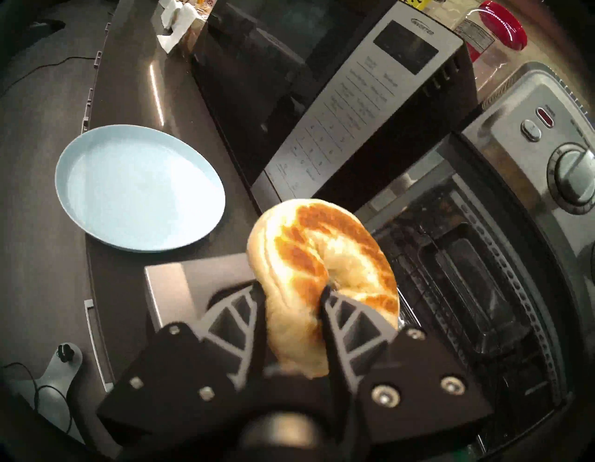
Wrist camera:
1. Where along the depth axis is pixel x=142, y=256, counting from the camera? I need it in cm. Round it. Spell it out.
Twenty centimetres
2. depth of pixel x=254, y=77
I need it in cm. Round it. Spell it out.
Thirty-two centimetres
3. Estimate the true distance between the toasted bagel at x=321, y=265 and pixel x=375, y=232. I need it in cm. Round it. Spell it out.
Fifteen centimetres
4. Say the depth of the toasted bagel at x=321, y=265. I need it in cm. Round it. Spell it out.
Eleven centimetres
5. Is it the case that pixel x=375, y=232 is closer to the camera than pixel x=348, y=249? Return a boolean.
False
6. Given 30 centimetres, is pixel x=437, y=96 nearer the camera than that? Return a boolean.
True
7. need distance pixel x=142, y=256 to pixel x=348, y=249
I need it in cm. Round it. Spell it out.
Nineteen centimetres
